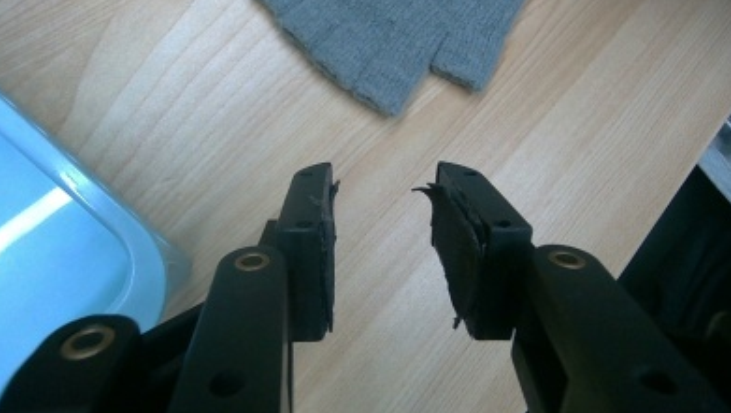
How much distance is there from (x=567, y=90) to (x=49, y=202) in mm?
250

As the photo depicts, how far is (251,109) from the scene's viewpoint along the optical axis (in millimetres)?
183

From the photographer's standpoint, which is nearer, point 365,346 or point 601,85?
point 365,346

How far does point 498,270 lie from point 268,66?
150mm

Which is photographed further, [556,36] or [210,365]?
[556,36]

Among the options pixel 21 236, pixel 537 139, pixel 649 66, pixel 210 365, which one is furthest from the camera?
pixel 649 66

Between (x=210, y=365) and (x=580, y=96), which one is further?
(x=580, y=96)

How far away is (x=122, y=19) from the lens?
0.177 metres

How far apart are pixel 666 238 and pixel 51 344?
0.261 metres

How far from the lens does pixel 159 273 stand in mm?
89

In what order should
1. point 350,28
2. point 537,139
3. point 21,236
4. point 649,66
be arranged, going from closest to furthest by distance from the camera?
point 21,236 → point 350,28 → point 537,139 → point 649,66

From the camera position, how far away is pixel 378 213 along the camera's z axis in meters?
0.188

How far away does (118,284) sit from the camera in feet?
0.528

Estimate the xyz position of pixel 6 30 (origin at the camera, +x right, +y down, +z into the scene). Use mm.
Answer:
(-152, -74, 168)

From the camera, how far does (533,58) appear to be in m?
0.216

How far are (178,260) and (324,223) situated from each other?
10.6 centimetres

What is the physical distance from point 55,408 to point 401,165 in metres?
0.162

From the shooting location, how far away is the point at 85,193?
89 mm

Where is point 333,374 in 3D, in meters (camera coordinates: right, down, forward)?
(-0.014, 0.072, 0.174)

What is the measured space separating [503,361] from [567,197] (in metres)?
0.088

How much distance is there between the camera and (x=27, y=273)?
0.155 meters

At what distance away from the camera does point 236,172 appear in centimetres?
17.8

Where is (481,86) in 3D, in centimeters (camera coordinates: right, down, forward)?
(5.7, -5.9, 19.9)
